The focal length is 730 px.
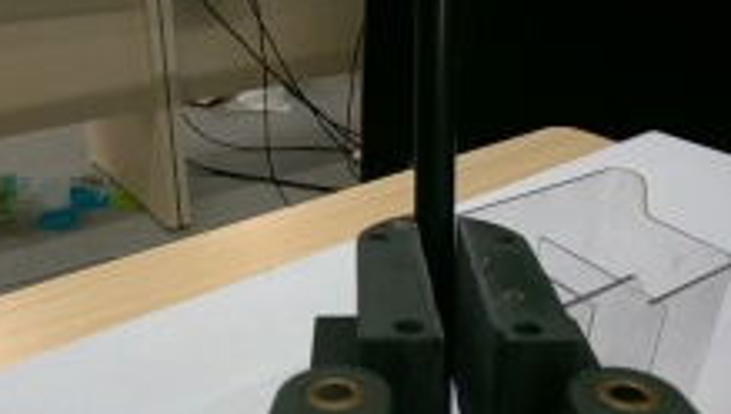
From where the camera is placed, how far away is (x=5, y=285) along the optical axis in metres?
1.612

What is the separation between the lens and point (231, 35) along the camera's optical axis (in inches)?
67.99

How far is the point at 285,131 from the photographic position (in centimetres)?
245.5

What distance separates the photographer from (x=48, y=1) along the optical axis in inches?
57.03

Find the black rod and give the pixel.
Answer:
(435,81)

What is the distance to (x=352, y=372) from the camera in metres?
0.074

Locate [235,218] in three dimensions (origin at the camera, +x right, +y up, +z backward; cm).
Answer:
(-33.8, -3.2, -189.3)

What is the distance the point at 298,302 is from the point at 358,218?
0.481 ft

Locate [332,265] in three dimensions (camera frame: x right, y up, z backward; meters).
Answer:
(-0.019, -0.034, -0.423)

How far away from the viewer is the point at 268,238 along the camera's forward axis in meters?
0.490

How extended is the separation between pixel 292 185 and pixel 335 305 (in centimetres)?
171.3

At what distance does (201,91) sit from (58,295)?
1.380 m

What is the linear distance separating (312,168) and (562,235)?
1904 millimetres

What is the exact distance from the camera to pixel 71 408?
0.302m

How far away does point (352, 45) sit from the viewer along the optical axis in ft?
6.394

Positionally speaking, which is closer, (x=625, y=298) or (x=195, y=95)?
(x=625, y=298)

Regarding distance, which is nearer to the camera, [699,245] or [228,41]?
[699,245]

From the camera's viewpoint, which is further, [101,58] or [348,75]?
[348,75]

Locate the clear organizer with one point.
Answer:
(605, 282)
